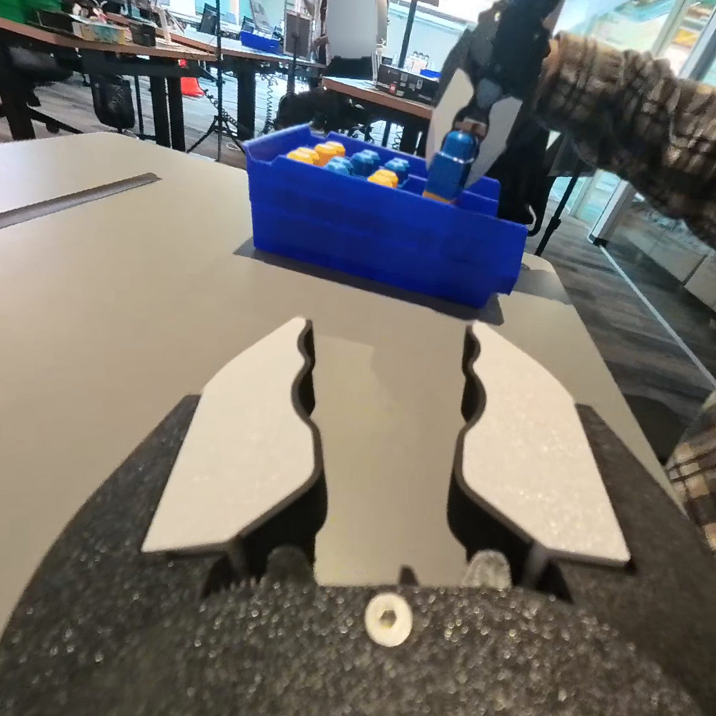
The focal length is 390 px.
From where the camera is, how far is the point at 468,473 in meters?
0.07

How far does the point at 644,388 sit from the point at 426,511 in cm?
205.9

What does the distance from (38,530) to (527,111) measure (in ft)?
1.58

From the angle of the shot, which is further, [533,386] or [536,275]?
[536,275]

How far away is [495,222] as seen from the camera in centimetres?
35.6

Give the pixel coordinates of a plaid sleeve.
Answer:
[681,150]

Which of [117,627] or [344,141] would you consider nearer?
[117,627]

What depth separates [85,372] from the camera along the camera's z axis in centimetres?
25.4

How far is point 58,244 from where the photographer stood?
365mm

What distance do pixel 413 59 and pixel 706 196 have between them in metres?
4.48

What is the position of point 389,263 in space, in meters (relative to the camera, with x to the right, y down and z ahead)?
(0.037, -0.102, 0.412)

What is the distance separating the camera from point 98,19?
2.25 m

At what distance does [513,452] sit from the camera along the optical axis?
2.98 inches

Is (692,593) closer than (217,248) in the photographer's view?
Yes

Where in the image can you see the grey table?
(80, 315)

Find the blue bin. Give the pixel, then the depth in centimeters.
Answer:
[380,250], 40.4 centimeters

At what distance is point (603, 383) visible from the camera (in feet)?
1.16

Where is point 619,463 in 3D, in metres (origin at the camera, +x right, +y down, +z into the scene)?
(0.052, 0.021, 0.072)

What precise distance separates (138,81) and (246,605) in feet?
13.28

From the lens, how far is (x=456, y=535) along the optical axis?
0.08 m
